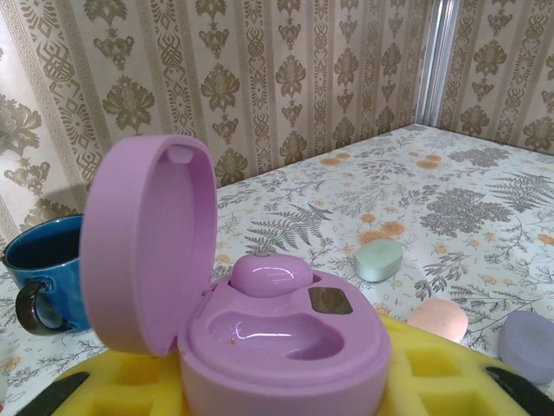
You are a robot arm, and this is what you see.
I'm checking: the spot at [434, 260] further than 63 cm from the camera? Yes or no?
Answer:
No
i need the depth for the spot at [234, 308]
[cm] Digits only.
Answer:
7.0
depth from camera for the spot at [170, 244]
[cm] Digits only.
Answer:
8.1
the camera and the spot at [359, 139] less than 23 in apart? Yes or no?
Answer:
No
